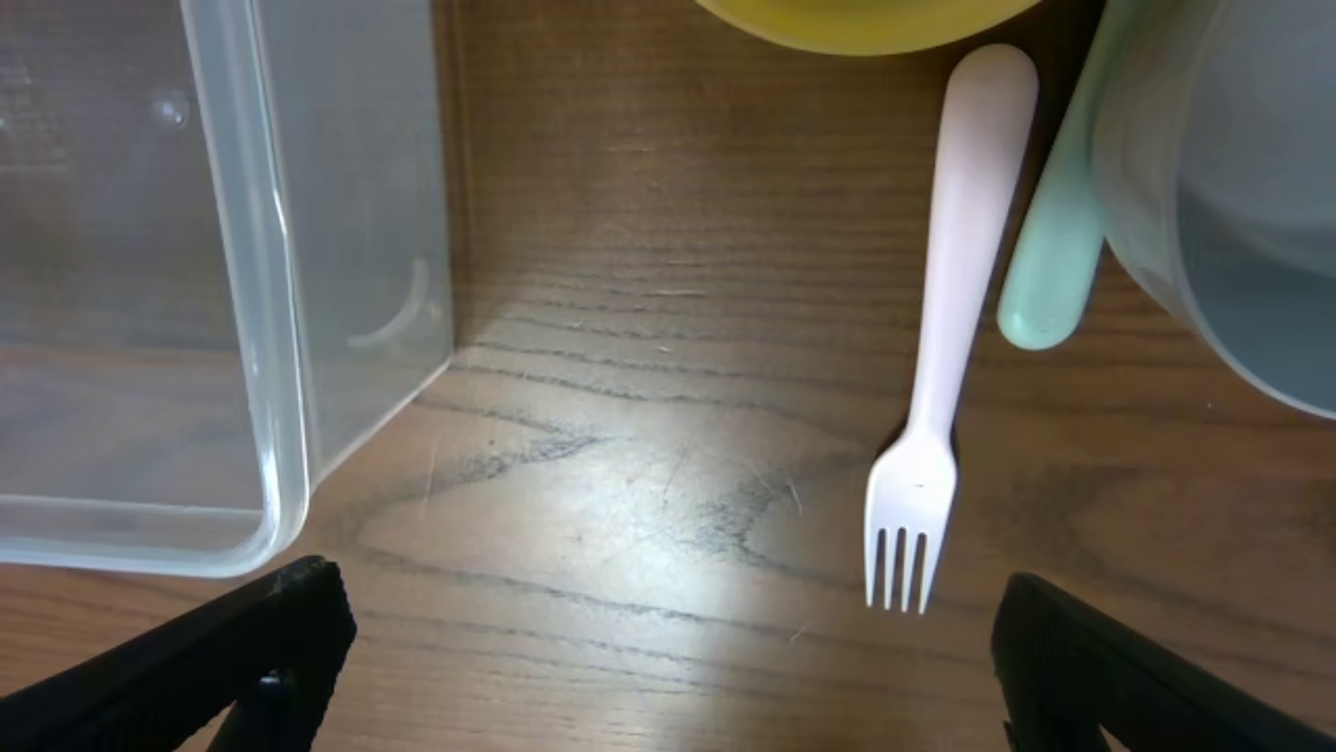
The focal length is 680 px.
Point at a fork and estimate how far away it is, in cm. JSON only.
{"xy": [994, 80], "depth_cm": 16.5}
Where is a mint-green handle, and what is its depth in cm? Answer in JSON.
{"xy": [1055, 260], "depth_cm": 17.5}
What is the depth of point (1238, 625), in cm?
20.7
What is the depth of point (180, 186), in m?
0.211
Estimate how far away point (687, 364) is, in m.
0.207
